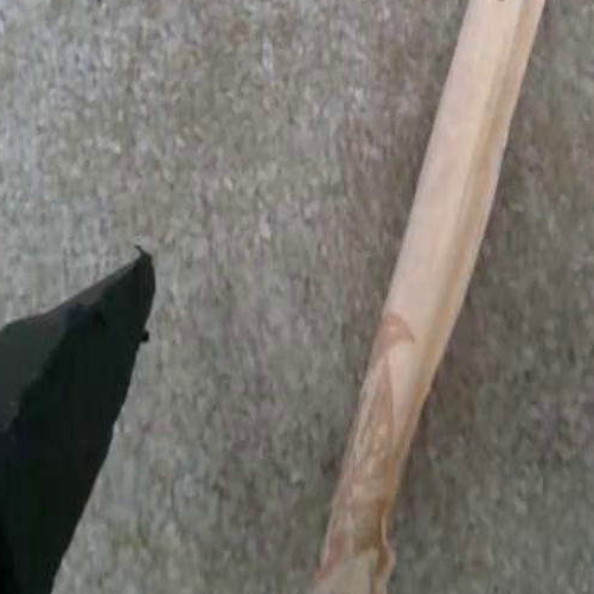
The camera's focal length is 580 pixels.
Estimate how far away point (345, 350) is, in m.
0.140
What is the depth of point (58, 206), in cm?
15.6
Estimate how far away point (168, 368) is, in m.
0.146
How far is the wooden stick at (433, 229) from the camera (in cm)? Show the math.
Actual size ≈ 1.6 cm
Endpoints: (408, 223), (479, 242)
Size in pixels = √((479 − 408)² + (242 − 223)²) = 73 px
Distance from the camera = focal length × actual size / size in pixels = 580 × 1.6 / 73 = 12.7 cm
